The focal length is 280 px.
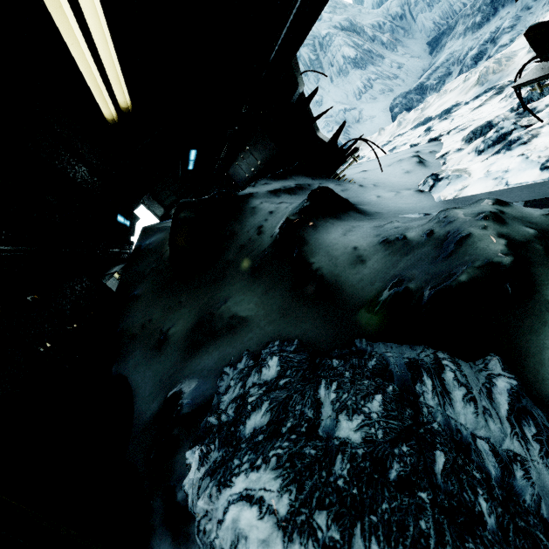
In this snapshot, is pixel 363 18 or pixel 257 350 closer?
pixel 257 350

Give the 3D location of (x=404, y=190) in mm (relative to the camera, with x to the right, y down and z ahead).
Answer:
(1884, -1212, 4054)

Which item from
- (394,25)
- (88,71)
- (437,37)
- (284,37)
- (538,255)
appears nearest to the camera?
(538,255)

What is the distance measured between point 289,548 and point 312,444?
0.26 metres

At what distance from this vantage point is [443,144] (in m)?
5.82

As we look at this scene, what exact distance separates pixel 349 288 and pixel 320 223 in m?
0.84

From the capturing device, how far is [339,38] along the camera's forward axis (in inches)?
893

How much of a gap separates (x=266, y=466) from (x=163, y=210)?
779 centimetres

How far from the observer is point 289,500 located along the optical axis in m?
0.59

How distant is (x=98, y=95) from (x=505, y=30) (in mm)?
21136

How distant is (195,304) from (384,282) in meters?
1.90

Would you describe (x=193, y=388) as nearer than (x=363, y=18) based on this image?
Yes

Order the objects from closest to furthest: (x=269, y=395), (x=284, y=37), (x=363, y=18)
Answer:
(x=269, y=395)
(x=284, y=37)
(x=363, y=18)

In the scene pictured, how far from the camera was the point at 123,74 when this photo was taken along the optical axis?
2708mm

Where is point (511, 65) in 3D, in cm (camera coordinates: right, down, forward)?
(777, -685, 919)

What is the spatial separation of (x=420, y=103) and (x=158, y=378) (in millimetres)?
22024

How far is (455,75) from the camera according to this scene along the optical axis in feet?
53.8

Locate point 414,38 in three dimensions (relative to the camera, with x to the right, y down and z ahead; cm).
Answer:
(1171, -1977, 2346)

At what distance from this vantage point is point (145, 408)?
2.23 m

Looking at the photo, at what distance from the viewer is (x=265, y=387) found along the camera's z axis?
132 cm

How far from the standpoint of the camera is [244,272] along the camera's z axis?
9.43 ft

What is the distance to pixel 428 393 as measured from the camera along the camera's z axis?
1234 mm

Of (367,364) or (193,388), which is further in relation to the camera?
(193,388)
